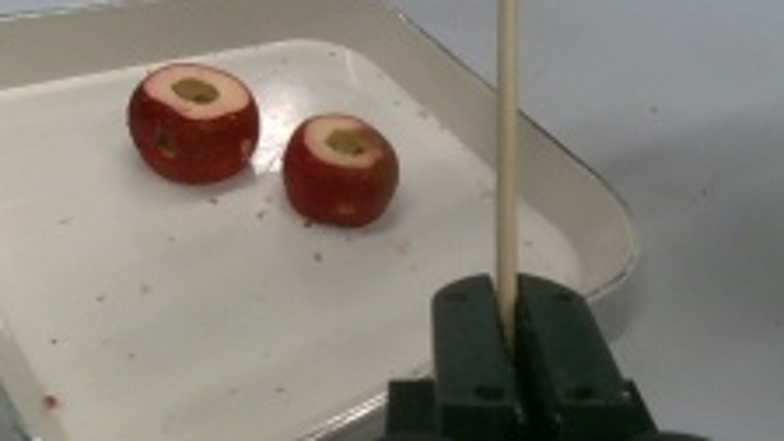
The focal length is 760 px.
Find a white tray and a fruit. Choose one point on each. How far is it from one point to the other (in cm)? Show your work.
White tray: at (194, 327), depth ≈ 16.3 cm
Fruit: at (194, 110), depth ≈ 18.1 cm
Difference across the image ≈ 5.1 cm
Depth difference = 18.1 − 16.3 = 1.8 cm
Total distance = √(difference across the image² + depth difference²) = √(5.1² + 1.8²) = 5.4 cm
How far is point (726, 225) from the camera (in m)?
0.237
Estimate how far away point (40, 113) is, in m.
0.200
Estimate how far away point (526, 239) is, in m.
0.206
